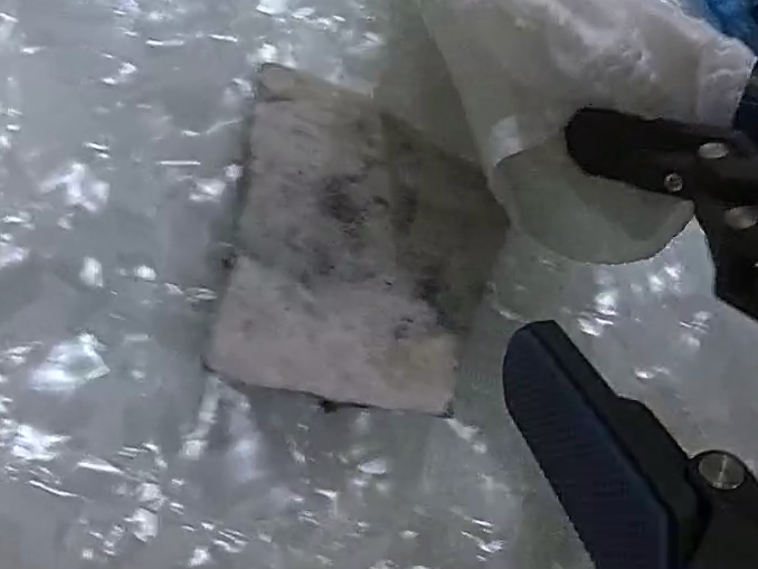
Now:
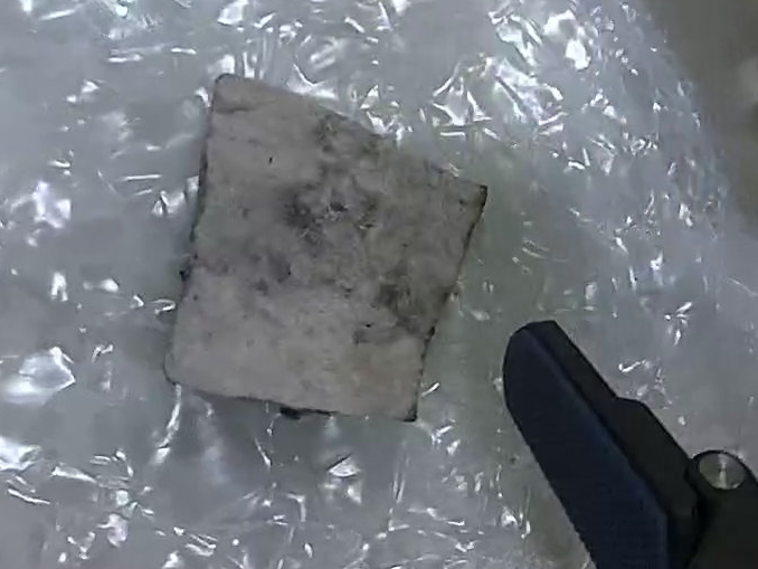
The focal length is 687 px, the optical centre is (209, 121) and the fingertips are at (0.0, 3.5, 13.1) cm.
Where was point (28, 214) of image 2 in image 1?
[62, 195]
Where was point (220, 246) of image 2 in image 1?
[264, 236]
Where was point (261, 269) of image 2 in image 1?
[303, 261]
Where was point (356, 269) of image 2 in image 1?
[397, 264]
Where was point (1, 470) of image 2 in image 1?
[25, 460]
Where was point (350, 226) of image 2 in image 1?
[392, 220]
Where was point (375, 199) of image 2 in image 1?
[416, 194]
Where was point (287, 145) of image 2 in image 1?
[331, 137]
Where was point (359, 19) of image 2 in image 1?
[399, 17]
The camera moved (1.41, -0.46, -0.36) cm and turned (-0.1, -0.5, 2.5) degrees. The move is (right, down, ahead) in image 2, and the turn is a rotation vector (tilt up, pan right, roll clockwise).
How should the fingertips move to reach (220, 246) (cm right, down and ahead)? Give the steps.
Same point in image 1: (264, 236)
Lens distortion: small
Corrected for the turn = (264, 236) rotated by (0.1, 0.5, -2.5) degrees = (275, 232)
Disparity in x = 275 - 220 = 55 px
Pixels from centre = 275 - 209 = 66 px
Depth = (focal length * move right - pixels from centre * move ahead) / disparity = (687 * 1.41 - 66 * (-0.36)) / 55 = (968.67 - (-23.76)) / 55 = 992.43 / 55 = 18.0 cm
Right of the camera = (x - centre x) * depth / focal length = (220 - 209) * 18.0 / 687 = 0.3 cm
Down from the camera = (y - centre y) * depth / focal length = (246 - 121) * 18.0 / 687 = 3.3 cm
From the fingertips = (right, down, depth) - fingertips = (0.3, 3.3, 18.0) - (0.0, 3.5, 13.1) = (0.3, -0.2, 4.9) cm
Would the fingertips close on that exact spot? no
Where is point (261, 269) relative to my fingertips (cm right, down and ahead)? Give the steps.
Same point in image 1: (303, 261)
Lens distortion: small
Corrected for the turn = (303, 261) rotated by (0.1, 0.5, -2.5) degrees = (315, 256)
Disparity in x = 315 - 261 = 54 px
Pixels from centre = 315 - 209 = 106 px
Depth = (focal length * move right - pixels from centre * move ahead) / disparity = (687 * 1.41 - 106 * (-0.36)) / 54 = (968.67 - (-38.16)) / 54 = 1006.83 / 54 = 18.6 cm
Right of the camera = (x - centre x) * depth / focal length = (261 - 209) * 18.6 / 687 = 1.4 cm
Down from the camera = (y - centre y) * depth / focal length = (269 - 121) * 18.6 / 687 = 4.0 cm
From the fingertips = (right, down, depth) - fingertips = (1.4, 4.0, 18.6) - (0.0, 3.5, 13.1) = (1.4, 0.5, 5.5) cm
Would the fingertips close on that exact spot? no
